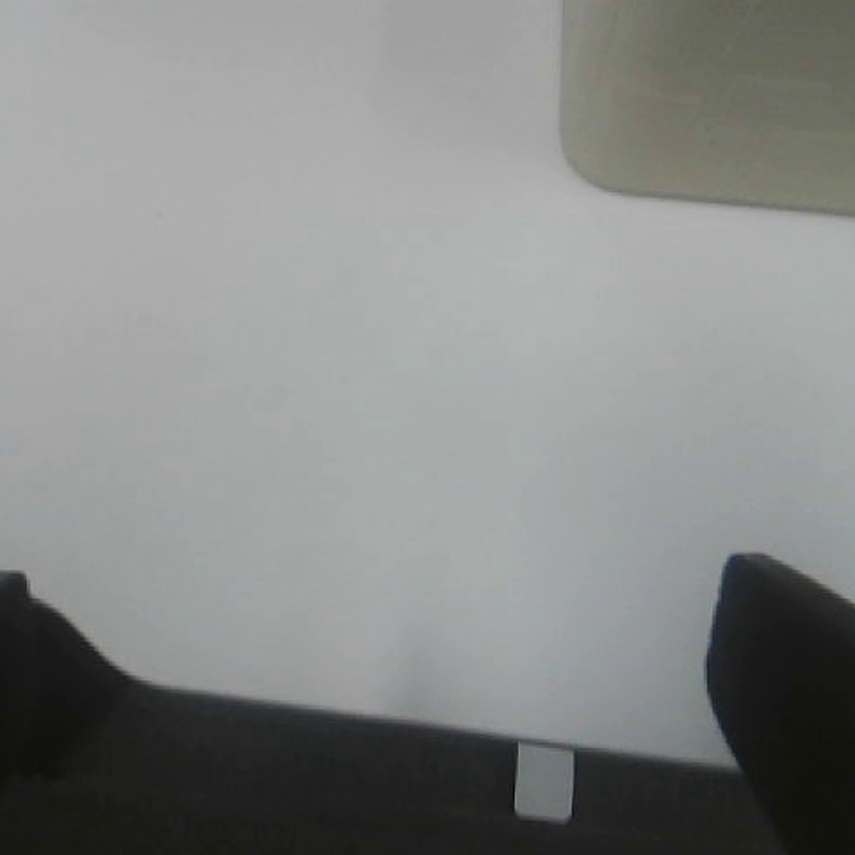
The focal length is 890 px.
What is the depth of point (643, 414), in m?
0.357
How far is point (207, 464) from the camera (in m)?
0.346
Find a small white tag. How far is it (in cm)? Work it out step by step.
Pixel: (544, 781)
Edge pixels: (516, 781), (573, 785)
Size in pixels = √((573 − 516)² + (785 − 781)²) = 57 px
Real size ≈ 1.9 cm
Distance from the camera = focal length × real size / size in pixels = 890 × 1.9 / 57 = 29.7 cm
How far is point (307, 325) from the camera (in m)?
0.372
